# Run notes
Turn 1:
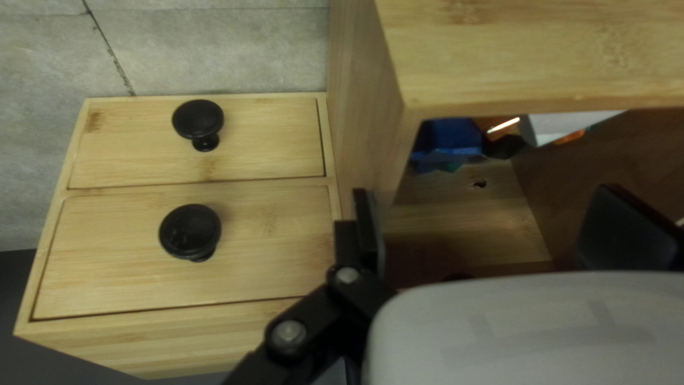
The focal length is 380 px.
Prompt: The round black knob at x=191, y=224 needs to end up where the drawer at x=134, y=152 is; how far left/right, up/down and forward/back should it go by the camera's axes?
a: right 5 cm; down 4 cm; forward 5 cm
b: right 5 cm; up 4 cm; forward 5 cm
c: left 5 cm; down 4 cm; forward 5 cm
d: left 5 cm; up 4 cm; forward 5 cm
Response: d: left 5 cm; up 4 cm; forward 5 cm

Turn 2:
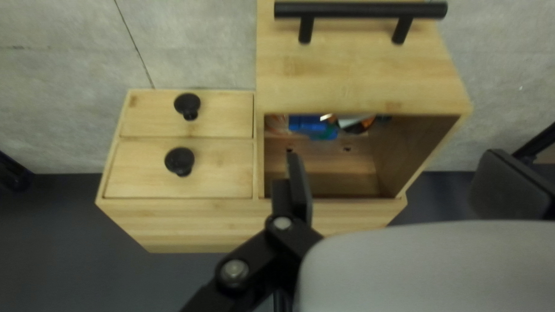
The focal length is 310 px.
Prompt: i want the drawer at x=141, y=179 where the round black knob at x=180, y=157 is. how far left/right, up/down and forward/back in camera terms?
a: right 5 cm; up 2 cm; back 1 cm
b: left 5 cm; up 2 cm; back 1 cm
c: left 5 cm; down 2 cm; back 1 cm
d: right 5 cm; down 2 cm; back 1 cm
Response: a: right 5 cm; up 2 cm; back 1 cm

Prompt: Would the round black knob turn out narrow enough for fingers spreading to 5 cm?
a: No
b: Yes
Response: b: Yes

